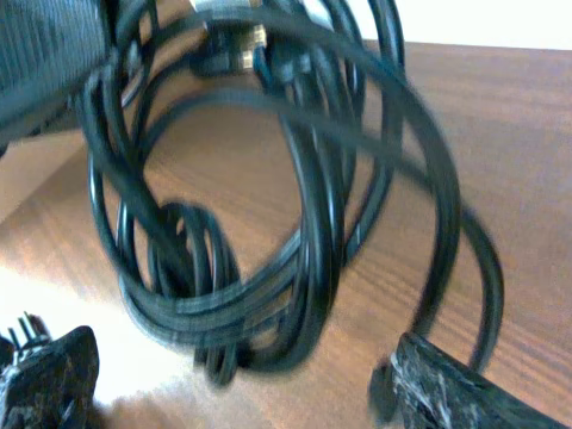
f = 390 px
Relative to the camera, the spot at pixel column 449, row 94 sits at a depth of 56.3 cm.
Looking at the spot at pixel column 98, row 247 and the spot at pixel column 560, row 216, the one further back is the spot at pixel column 98, row 247.
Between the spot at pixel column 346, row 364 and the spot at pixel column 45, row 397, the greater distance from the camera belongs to the spot at pixel column 346, row 364.
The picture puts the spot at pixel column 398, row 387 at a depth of 9.6 cm.
